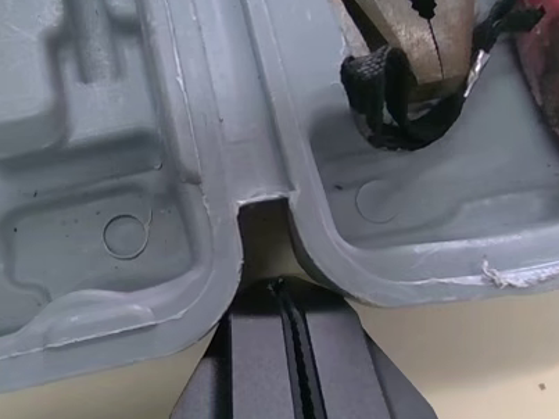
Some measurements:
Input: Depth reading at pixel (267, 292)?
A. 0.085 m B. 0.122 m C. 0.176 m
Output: A
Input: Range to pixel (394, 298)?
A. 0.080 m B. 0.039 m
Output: A
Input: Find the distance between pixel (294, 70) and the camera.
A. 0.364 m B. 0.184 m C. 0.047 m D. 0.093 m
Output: D
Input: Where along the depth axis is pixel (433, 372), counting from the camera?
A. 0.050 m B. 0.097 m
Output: B
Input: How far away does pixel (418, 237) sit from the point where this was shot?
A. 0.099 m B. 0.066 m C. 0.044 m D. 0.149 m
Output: A
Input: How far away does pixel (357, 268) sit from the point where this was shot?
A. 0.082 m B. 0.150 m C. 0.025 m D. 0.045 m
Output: A
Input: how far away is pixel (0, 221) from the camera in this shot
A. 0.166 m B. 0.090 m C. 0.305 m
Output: B
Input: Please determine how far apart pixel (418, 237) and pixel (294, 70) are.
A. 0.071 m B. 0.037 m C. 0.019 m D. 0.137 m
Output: B
